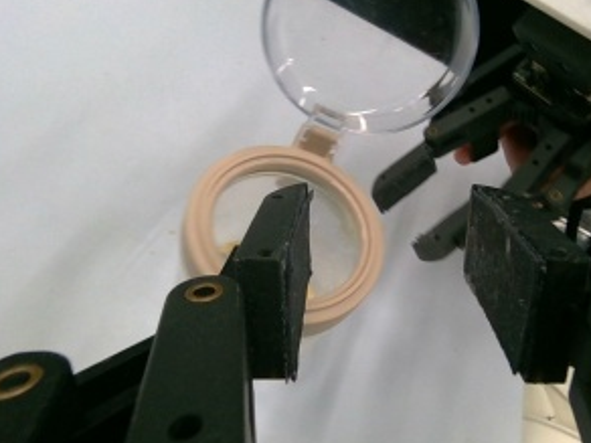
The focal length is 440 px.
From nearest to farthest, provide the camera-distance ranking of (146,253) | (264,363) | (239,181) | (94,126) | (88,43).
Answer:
(264,363) → (239,181) → (146,253) → (94,126) → (88,43)

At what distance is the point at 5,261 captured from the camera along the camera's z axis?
22.9cm

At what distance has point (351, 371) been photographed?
24.7cm

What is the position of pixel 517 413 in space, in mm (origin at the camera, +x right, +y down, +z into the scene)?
(138, 120, 260)

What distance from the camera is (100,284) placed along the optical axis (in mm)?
235

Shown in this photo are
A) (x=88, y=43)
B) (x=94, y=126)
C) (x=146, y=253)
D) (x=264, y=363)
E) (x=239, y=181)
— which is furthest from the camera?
(x=88, y=43)

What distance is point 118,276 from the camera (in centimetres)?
24.0

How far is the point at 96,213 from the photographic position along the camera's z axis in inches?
9.97

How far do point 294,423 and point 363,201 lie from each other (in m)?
0.121

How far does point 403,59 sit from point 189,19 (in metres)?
0.240

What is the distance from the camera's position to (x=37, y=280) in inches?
9.01

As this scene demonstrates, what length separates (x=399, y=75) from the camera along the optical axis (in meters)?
0.173

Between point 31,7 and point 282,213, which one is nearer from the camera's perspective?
point 282,213

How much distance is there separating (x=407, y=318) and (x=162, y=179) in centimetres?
17.4

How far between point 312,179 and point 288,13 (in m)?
0.068

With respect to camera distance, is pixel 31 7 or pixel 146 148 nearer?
pixel 146 148

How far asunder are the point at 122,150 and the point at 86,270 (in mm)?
78

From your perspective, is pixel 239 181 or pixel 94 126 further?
pixel 94 126

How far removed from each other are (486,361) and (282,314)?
243mm

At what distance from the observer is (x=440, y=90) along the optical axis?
168 mm

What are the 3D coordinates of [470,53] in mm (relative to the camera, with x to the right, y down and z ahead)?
(65, -63, 156)

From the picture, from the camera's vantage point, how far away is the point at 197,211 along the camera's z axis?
0.543 ft

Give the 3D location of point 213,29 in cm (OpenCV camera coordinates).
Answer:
(-6.4, -15.2, 35.3)
